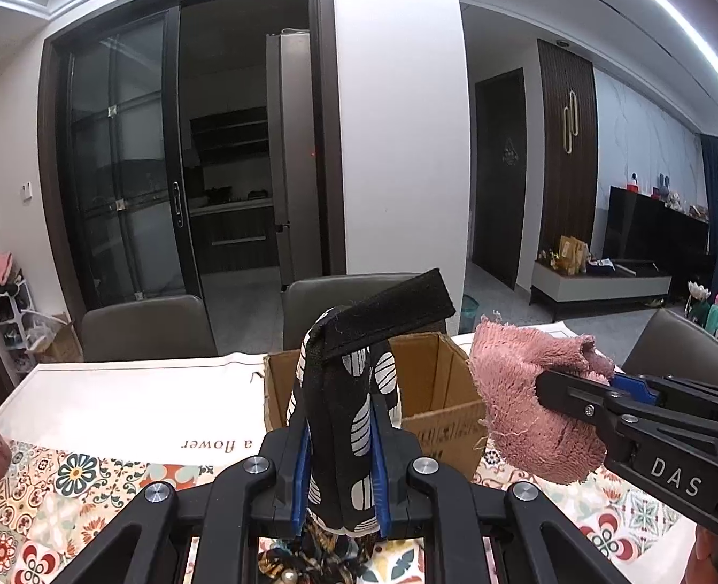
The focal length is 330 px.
**I'm wondering how far the spot at <191, 326> is from the spot at <495, 75>. Answer in millimeters. A rough figure will do. Spell it out.**
Three thousand four hundred two millimetres.

**Measure the straight-line distance from the spot at <472, 509> to the spot at <528, 457>. Answer in millimeters. A rough figure will do. Spell it out.**
Ninety-nine millimetres.

**How far is the spot at <364, 68> from where the picture was taken in millimeters? A rough figure will do. Spell it out.**
One thousand one hundred sixty-eight millimetres.

**Is the spot at <528, 457> more in the foreground than the spot at <472, 509>?**
No.

